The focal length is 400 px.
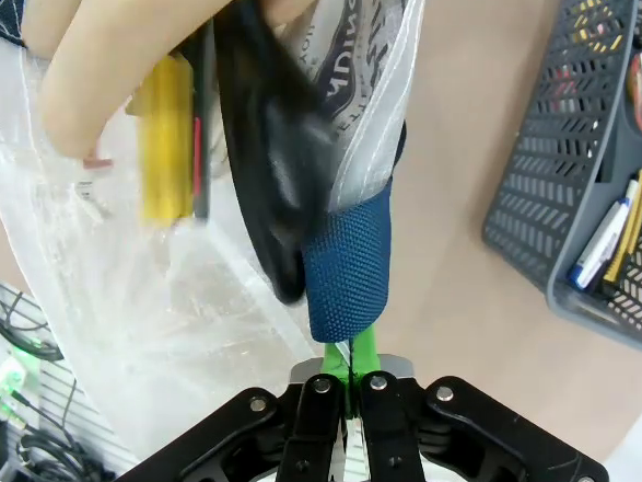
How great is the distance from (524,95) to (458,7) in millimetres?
98

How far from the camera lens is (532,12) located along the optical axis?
0.293 m

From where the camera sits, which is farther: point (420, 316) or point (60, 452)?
point (60, 452)

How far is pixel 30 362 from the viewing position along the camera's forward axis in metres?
0.470

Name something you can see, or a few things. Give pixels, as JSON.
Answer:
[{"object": "strap", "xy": [349, 270]}]

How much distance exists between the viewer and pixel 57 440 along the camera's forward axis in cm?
55.9

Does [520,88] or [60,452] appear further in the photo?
[60,452]

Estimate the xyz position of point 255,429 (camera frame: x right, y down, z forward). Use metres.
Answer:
(-0.016, 0.047, 0.090)

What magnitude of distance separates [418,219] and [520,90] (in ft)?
0.505

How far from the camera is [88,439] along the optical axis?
0.595 metres

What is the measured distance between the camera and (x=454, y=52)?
0.985 feet

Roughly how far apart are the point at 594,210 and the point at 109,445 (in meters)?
0.823

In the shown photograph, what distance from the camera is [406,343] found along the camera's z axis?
1.129 ft

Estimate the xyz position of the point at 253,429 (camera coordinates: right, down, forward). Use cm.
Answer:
(-1.7, 4.7, 9.0)

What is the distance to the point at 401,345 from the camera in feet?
1.128

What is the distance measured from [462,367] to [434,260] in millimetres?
113

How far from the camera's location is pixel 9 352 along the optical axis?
439mm
